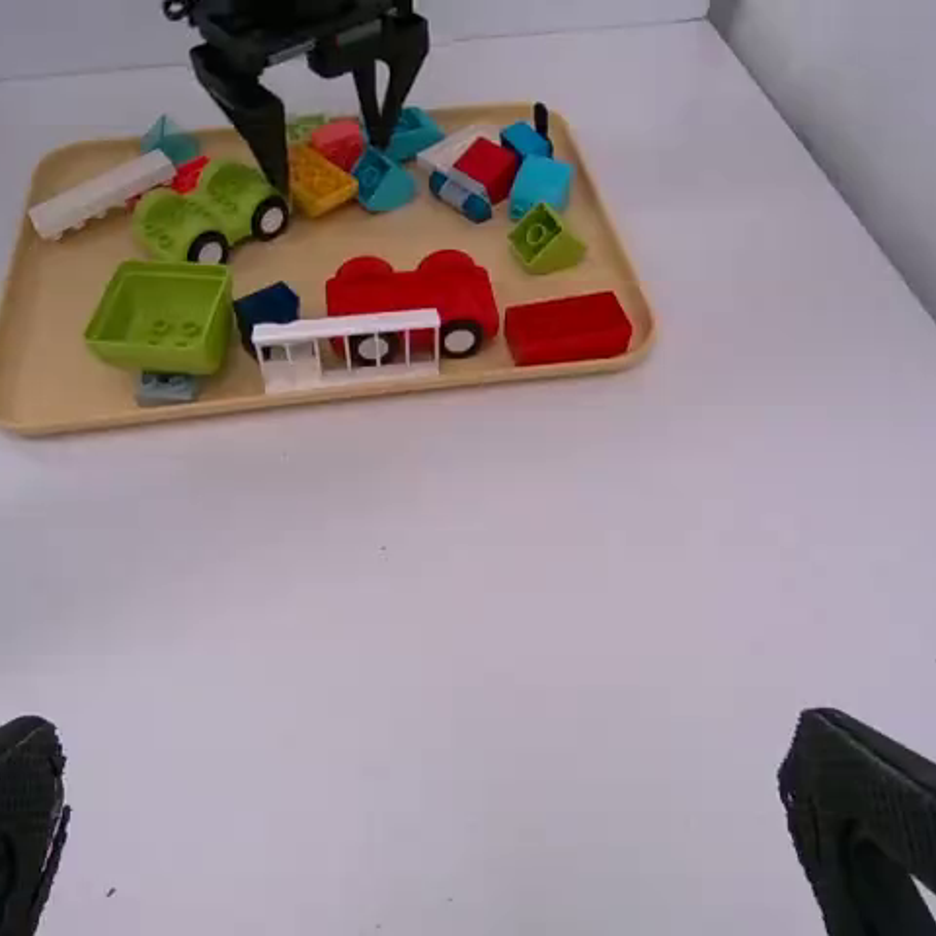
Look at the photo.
Query: If you push the long red brick seen at x=568, y=328 sideways from its left side, as seen from the camera, does it move toward the gripper or away from the gripper?
Result: Away from the gripper
Query: With x increasing rightward in the image, would sorting the list [the long red brick seen at x=568, y=328, the red vehicle seen at x=412, y=291] by descending x leave it unchanged?
Result: Yes
